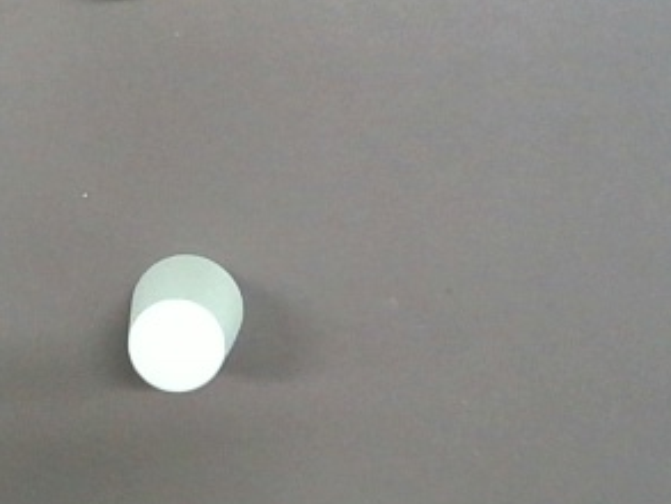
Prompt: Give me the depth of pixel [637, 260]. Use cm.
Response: Approx. 60.9 cm

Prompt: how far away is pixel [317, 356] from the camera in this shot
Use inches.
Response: Approx. 23.7 in

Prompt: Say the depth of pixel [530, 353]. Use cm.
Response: Approx. 61.5 cm

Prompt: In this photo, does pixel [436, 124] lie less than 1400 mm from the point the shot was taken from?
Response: Yes

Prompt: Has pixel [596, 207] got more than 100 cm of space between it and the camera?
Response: No

